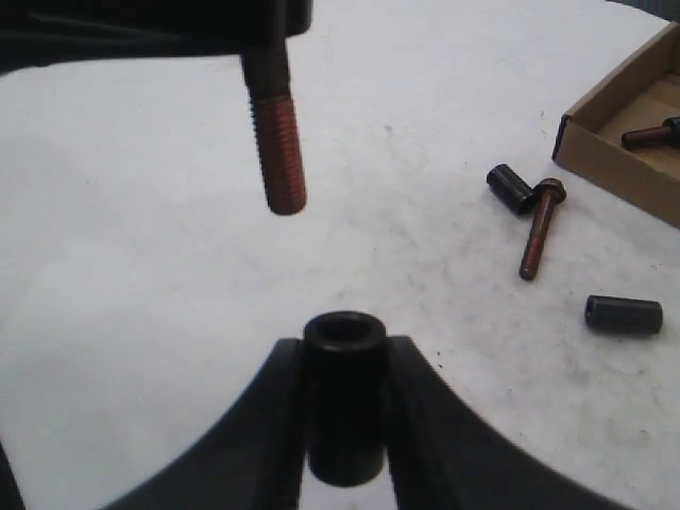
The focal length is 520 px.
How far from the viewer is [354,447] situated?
0.359 feet

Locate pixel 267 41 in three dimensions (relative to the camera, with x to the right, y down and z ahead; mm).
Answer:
(-14, -35, 96)

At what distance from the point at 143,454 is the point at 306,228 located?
0.16 meters

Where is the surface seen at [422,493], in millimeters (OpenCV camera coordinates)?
(12, 38, 76)

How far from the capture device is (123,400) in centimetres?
28.8

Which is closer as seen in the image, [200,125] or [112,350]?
[112,350]

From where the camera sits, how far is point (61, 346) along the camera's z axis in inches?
12.35

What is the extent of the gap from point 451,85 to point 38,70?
0.40 meters

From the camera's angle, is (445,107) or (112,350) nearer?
(112,350)

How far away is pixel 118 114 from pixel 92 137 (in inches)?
1.31

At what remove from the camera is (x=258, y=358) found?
297 mm

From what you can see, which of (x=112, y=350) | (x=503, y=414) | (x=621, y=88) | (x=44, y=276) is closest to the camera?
(x=503, y=414)

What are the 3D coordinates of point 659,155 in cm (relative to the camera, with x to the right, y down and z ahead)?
(22.2, -5.4, 36.7)

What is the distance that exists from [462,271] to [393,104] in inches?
6.89

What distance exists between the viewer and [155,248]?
357 millimetres

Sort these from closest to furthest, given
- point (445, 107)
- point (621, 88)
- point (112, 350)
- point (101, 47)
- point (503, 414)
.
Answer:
point (101, 47)
point (503, 414)
point (112, 350)
point (621, 88)
point (445, 107)

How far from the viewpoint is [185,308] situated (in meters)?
0.32

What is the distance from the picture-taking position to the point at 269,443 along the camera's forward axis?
7.6 cm

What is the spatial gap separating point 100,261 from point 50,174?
0.11 m

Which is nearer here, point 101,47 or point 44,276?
point 101,47

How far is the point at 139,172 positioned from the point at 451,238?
0.24 m

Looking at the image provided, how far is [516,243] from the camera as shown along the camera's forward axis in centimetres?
33.2

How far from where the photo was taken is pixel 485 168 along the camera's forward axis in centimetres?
37.7
